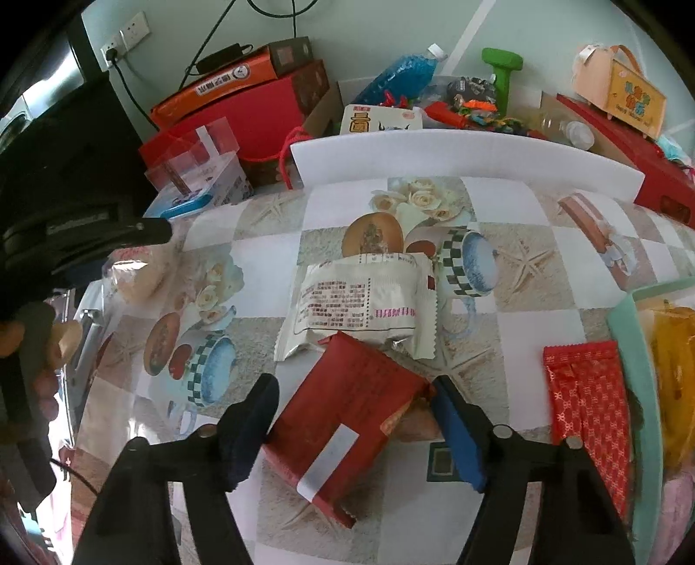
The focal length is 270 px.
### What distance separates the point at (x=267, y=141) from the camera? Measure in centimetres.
Roughly 30.0 centimetres.

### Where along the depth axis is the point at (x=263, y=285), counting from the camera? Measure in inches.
Roughly 6.8 inches.

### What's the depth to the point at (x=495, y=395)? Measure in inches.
Roughly 4.5 inches.

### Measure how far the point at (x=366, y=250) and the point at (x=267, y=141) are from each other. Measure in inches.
Roughly 10.3 inches.

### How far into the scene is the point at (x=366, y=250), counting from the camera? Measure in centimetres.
Roughly 16.8 centimetres.

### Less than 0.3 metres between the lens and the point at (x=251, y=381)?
Yes.

